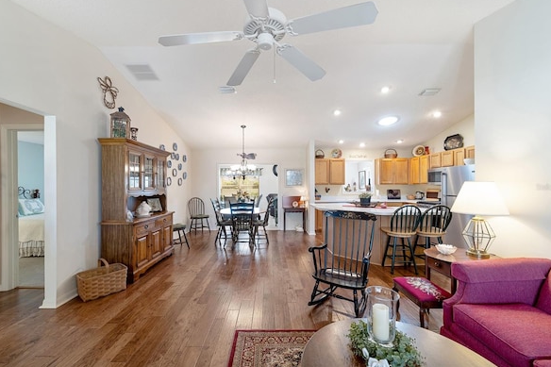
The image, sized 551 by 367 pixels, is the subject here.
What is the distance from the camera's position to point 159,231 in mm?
3975

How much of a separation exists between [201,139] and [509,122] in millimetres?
5706

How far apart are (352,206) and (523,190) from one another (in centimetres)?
331

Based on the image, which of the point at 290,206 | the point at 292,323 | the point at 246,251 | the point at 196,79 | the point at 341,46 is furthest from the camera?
the point at 290,206

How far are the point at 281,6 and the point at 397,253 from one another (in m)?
4.04

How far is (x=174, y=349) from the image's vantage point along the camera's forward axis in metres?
1.90

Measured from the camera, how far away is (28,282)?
3117mm

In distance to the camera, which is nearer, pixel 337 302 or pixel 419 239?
pixel 337 302

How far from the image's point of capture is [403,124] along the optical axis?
18.3 feet

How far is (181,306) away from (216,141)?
4642mm

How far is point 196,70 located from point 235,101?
965 millimetres

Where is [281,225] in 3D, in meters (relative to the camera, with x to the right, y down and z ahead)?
(0.16, 1.26, 7.10)

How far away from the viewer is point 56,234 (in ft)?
8.49

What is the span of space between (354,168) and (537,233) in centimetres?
543

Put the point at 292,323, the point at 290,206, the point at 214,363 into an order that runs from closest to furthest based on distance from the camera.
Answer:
the point at 214,363, the point at 292,323, the point at 290,206

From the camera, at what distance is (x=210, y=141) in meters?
6.39

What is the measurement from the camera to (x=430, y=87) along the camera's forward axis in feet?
13.6

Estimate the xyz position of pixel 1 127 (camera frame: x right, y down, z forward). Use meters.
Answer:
(-3.38, -0.68, 2.85)

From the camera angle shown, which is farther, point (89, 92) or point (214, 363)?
point (89, 92)

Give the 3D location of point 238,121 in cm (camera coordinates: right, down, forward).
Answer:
(-82, -135, 521)

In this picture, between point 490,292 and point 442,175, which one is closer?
point 490,292

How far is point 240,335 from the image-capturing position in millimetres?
2077

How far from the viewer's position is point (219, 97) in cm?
428
